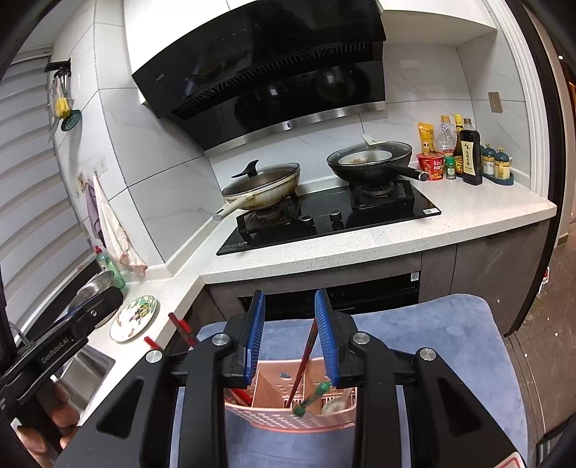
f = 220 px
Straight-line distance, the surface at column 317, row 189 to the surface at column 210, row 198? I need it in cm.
Measured in 3D, the distance from the surface at column 317, row 189 to the surface at column 210, row 198 is 53.8 cm.
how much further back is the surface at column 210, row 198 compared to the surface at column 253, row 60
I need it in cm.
Along the depth axis, the surface at column 210, row 198 lies beyond the surface at column 253, row 60 by 52.2 cm.
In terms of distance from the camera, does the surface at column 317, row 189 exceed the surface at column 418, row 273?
yes
